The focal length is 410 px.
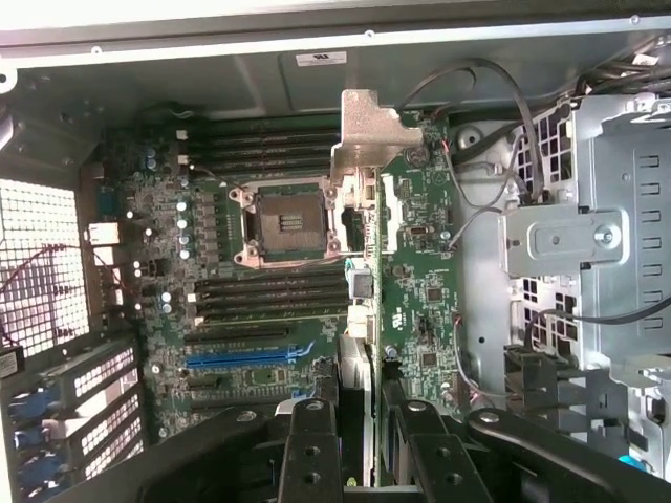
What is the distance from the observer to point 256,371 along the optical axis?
1.206 ft

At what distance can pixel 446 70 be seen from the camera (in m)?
0.265

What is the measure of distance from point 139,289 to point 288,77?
217 mm

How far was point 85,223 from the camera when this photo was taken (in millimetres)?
328

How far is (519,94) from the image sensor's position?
0.892ft

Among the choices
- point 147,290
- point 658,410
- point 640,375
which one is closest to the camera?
point 640,375

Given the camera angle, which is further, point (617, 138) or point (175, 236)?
point (175, 236)

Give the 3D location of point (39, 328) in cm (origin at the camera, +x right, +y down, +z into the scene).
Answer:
(-19.5, 4.7, 26.9)

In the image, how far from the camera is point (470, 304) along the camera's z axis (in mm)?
385

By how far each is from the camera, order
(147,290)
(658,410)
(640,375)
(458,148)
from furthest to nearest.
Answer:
(458,148) > (147,290) > (658,410) > (640,375)

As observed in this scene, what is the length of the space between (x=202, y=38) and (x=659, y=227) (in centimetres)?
32.1

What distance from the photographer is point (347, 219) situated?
0.353 metres

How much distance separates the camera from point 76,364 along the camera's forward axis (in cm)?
28.0

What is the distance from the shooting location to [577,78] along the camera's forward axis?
31.1 cm

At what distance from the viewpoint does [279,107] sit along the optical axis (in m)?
0.336

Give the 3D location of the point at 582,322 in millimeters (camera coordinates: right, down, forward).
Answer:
(177, 47, 292)

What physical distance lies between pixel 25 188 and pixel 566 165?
0.372 meters

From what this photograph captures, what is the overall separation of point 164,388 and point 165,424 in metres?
0.035

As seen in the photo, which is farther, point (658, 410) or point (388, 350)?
point (388, 350)

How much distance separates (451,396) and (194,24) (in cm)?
33.7

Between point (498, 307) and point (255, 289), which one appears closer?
point (255, 289)

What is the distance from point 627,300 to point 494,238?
0.119m

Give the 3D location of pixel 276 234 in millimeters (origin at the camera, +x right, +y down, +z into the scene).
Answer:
(-50, -20, 358)
